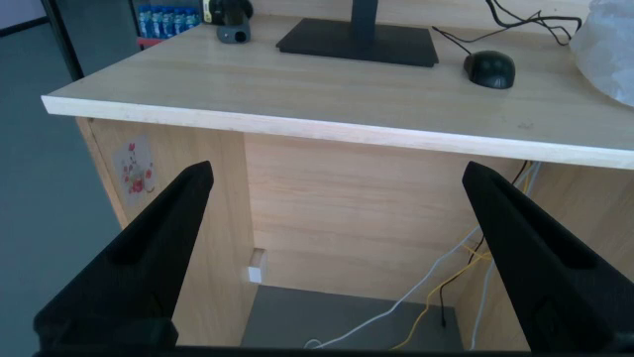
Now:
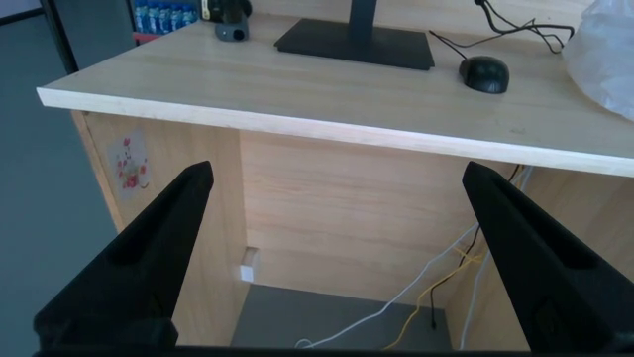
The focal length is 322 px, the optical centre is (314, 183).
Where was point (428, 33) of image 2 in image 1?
[431, 29]
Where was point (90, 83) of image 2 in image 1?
[95, 90]
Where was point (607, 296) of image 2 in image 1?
on the gripper
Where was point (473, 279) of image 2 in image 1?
[482, 276]
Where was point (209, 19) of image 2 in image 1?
[211, 22]
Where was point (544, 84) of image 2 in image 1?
[551, 78]
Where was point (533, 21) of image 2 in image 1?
[539, 13]
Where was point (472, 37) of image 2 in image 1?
[476, 31]
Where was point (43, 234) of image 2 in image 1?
[54, 239]
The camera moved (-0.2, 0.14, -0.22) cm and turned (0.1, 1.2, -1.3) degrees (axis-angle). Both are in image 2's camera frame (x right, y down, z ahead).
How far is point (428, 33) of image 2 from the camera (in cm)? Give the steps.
Match in image 1: (431, 29)
Lens distortion: small
Corrected for the turn = (431, 29) rotated by (-0.1, -1.2, 1.3) degrees = (427, 33)
Disparity in x = 427 − 428 = -1 px, too small to triangulate
Depth by eye ≈ 59.9 cm
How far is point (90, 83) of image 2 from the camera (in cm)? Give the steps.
Match in image 1: (95, 90)
Lens distortion: small
Corrected for the turn = (95, 90) rotated by (-0.1, -1.2, 1.3) degrees = (87, 84)
Disparity in x = 87 − 90 = -3 px, too small to triangulate
Depth by eye ≈ 33.3 cm
